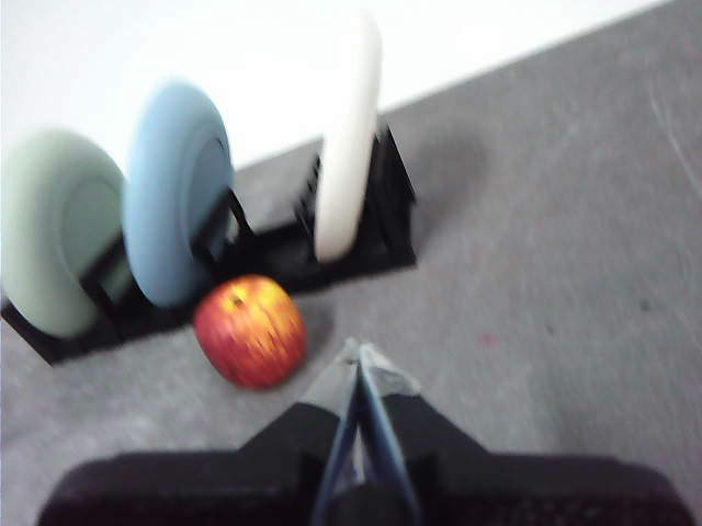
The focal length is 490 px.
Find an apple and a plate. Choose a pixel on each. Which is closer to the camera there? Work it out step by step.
Apple: pixel (249, 326), depth ≈ 32.5 cm
Plate: pixel (181, 170), depth ≈ 37.4 cm
Depths: 32.5 < 37.4
Answer: apple
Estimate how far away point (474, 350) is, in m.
0.308
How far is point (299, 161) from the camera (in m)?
0.725
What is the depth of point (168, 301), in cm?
43.2
